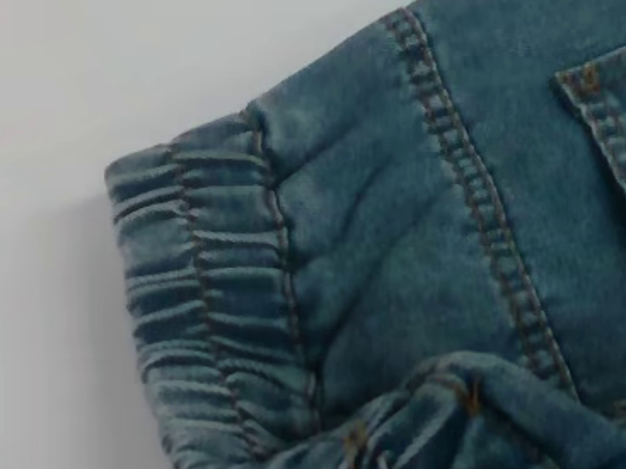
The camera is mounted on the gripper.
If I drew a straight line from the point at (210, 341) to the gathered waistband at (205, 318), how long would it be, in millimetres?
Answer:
Close to 6 mm.
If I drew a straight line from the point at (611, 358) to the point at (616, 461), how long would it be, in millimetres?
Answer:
Close to 40 mm.
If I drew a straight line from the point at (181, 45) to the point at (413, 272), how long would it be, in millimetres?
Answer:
Close to 98 mm.
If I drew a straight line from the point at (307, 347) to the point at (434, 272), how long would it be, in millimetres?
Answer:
Close to 35 mm.
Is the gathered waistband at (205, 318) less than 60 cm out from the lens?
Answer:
Yes.
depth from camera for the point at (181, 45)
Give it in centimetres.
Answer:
Roughly 29.6 cm.
